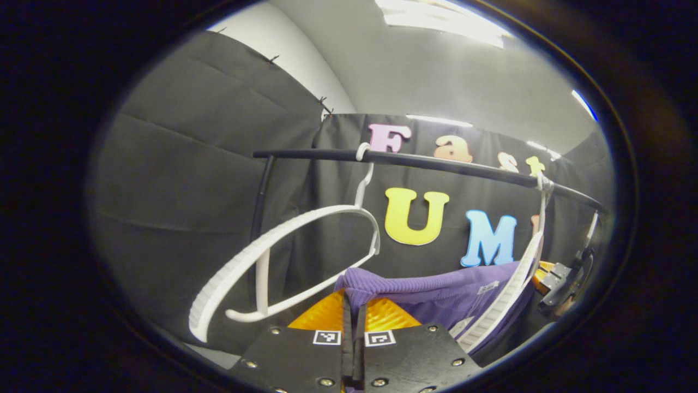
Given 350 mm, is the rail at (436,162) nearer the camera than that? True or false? True
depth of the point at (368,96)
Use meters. 2.201 m
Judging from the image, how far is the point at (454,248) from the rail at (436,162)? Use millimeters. 718 mm
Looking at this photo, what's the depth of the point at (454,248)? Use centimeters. 69.5 cm
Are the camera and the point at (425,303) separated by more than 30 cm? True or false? False
